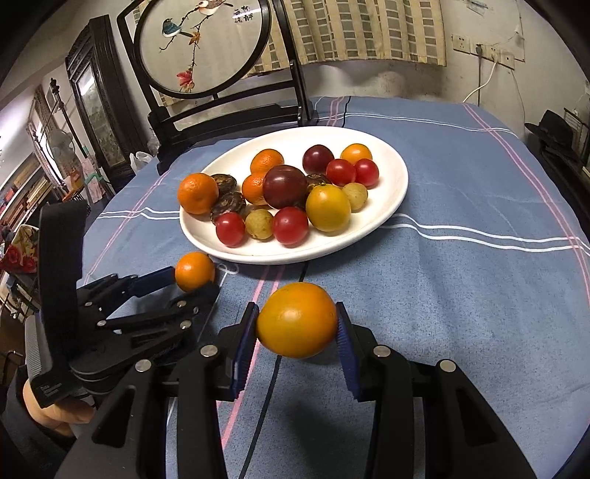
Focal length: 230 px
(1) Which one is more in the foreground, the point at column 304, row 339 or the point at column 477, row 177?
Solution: the point at column 304, row 339
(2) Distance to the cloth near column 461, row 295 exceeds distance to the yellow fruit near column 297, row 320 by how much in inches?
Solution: approx. 1.7 in
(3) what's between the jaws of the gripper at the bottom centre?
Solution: a round orange fruit
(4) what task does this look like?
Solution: picking and placing fruit
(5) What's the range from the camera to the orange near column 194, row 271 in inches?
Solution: approx. 6.9 in
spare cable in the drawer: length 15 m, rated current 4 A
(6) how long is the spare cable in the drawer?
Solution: 15 m
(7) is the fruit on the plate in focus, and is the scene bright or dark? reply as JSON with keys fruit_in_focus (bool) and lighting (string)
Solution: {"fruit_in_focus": true, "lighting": "bright"}
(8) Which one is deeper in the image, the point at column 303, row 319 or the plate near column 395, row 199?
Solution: the plate near column 395, row 199
